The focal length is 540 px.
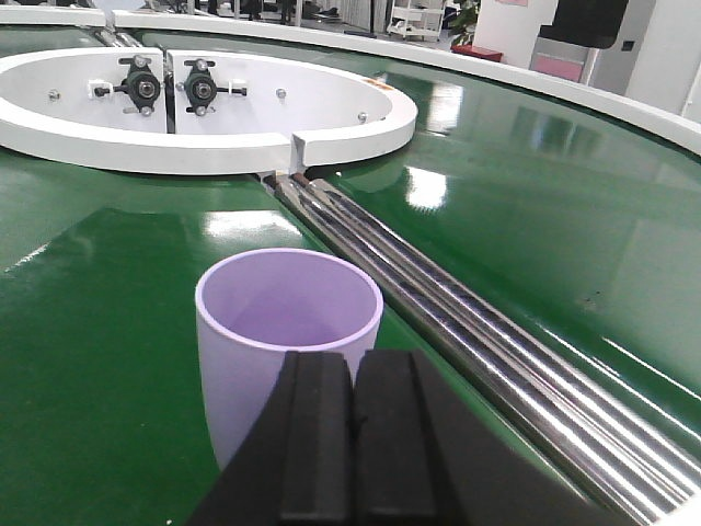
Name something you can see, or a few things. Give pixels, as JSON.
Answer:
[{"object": "pale purple cup", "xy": [287, 341]}]

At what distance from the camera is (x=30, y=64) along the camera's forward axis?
2.705ft

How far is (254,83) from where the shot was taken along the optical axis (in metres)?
1.09

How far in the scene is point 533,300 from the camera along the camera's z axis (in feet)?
1.48

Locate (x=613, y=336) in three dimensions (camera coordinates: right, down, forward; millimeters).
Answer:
(201, 70, 415)

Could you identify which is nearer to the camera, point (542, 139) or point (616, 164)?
point (616, 164)

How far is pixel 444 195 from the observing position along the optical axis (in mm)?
640

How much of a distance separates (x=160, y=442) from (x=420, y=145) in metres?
0.62

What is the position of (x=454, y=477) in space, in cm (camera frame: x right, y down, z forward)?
(1.4, 3.1, 7.2)

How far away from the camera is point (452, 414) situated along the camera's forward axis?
0.09 m

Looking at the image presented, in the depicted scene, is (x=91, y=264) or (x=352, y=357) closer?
(x=352, y=357)

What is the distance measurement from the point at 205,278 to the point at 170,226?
27.9 centimetres

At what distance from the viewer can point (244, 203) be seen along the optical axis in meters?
0.55

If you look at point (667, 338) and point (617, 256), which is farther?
point (617, 256)

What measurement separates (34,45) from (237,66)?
0.43 metres

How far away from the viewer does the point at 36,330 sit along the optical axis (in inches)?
13.58

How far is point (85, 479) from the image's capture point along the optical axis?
0.26 meters

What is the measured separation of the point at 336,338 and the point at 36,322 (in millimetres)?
212
